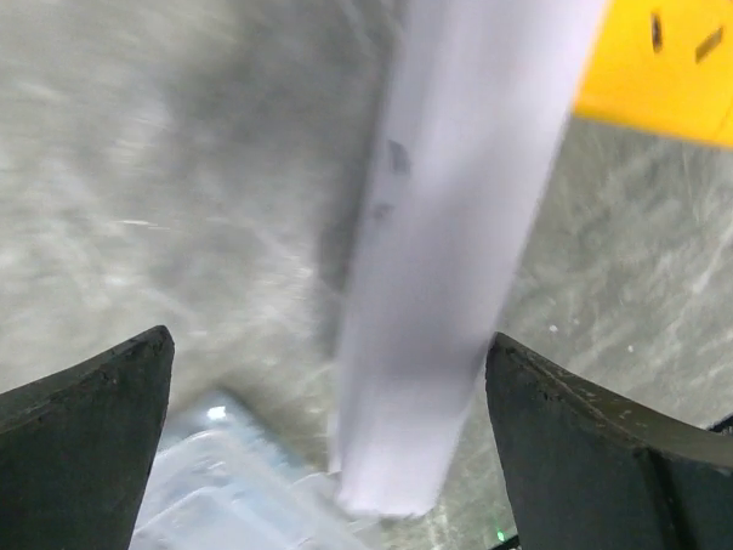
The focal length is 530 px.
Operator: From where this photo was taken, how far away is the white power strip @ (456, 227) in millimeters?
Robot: ~121 mm
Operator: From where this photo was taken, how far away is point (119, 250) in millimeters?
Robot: ~193 mm
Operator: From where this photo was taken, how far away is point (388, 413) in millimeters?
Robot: ~142 mm
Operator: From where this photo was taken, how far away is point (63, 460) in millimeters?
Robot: ~89 mm
